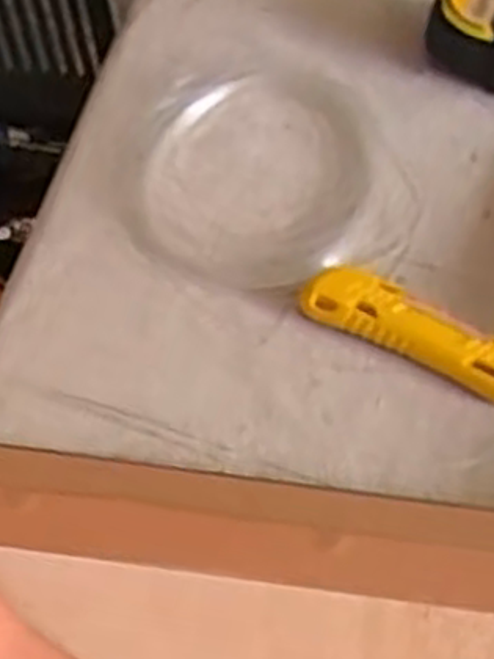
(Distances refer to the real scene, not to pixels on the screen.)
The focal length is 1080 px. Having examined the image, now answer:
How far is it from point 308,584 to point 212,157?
273 mm

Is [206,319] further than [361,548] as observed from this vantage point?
Yes

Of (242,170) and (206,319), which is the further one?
(242,170)

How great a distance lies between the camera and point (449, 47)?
25.86 inches

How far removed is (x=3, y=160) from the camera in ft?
3.632

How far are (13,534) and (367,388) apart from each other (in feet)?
0.609

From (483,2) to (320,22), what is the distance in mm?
104

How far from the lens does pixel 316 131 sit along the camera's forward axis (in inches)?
25.43

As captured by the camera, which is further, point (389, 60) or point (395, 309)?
point (389, 60)

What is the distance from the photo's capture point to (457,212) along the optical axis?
61.1cm

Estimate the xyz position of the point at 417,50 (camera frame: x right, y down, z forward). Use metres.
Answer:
(0.106, -0.171, 0.668)

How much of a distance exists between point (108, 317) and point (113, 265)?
0.036 meters

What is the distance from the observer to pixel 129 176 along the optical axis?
0.635 m

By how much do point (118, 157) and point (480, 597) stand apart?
33.2 cm

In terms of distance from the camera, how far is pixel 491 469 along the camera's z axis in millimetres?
507

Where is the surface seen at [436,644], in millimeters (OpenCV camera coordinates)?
(82, 137, 457)

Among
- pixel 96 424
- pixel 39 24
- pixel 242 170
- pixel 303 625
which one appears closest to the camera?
pixel 303 625

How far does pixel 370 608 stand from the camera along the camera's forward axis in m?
0.466

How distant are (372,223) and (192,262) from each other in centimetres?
10.4

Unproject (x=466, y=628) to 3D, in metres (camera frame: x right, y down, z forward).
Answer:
(0.096, 0.130, 0.459)

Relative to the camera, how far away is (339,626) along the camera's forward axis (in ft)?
1.512

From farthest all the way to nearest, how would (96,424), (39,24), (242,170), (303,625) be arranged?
(39,24) > (242,170) > (96,424) > (303,625)

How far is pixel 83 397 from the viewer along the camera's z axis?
544mm
